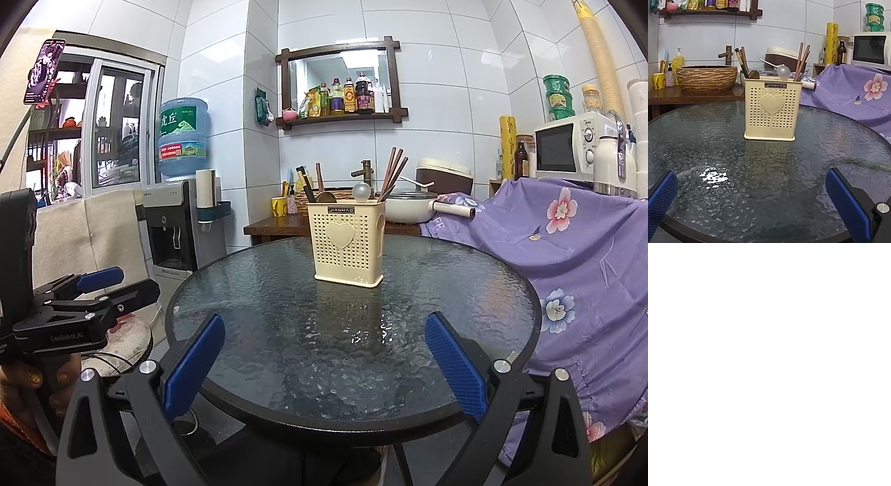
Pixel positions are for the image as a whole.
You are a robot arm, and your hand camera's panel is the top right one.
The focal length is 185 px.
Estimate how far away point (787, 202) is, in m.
0.264
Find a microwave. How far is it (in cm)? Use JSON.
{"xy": [877, 49], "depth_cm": 90.9}
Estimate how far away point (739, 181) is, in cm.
31.3
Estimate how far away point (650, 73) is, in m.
1.099
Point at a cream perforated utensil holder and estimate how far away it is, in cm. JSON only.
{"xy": [770, 109], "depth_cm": 45.3}
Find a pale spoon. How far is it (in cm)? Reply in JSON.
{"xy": [783, 71], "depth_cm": 46.6}
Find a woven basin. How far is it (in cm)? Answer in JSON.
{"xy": [706, 79], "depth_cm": 96.4}
